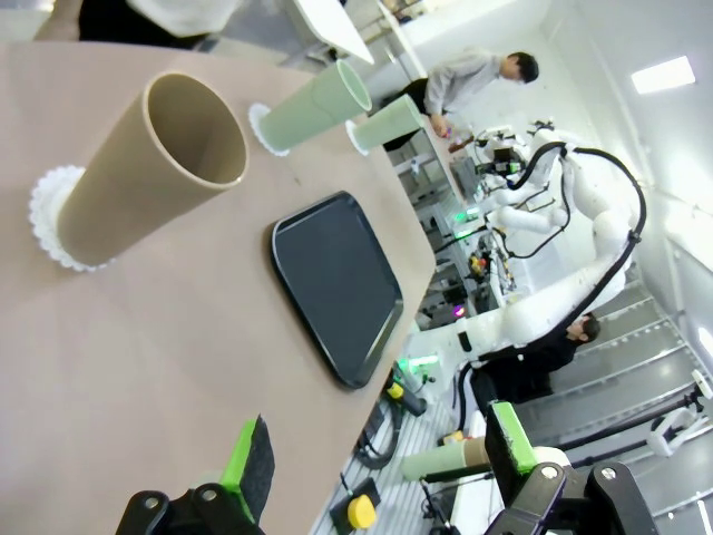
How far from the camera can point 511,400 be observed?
9.952 feet

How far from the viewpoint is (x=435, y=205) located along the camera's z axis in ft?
8.385

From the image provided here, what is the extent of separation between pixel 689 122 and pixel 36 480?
137.64 inches

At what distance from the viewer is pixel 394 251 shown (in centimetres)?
90.8

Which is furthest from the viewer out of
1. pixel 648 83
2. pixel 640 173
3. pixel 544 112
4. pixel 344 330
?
pixel 544 112

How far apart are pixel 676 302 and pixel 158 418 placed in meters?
4.585

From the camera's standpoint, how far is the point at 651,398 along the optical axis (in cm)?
290.6

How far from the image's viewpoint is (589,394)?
3.453 meters

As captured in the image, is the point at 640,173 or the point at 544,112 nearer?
the point at 640,173

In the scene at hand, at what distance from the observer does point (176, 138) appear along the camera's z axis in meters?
0.269

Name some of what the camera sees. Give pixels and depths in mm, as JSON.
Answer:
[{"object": "tan cup", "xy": [150, 166], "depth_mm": 199}]

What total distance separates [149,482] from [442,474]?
26.55 inches

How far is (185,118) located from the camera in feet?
0.844

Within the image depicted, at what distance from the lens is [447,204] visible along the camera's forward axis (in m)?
2.673

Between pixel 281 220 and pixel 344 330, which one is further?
pixel 344 330

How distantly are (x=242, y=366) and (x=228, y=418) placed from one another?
0.061m

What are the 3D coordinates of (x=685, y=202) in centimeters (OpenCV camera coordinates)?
(272.6, -59.7, 251.8)

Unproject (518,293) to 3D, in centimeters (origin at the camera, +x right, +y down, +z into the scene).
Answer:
(104.2, 12.2, 245.6)
